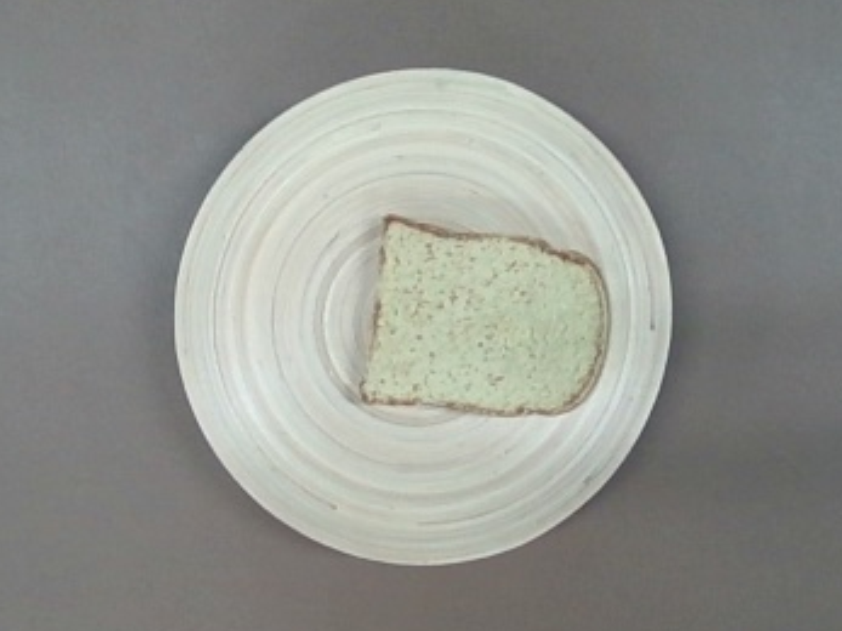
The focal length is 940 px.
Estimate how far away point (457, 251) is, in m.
0.573
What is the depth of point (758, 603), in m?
0.641
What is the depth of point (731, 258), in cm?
60.5
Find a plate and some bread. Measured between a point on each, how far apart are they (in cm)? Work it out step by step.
Plate: at (452, 149), depth ~ 56.9 cm
Bread: at (491, 321), depth ~ 57.8 cm
Offset across the image ~ 10.6 cm
Depth offset = 57.8 - 56.9 = 0.9 cm
Total distance = sqrt(offset across the image**2 + depth offset**2) = sqrt(10.6**2 + 0.9**2) = 10.6 cm
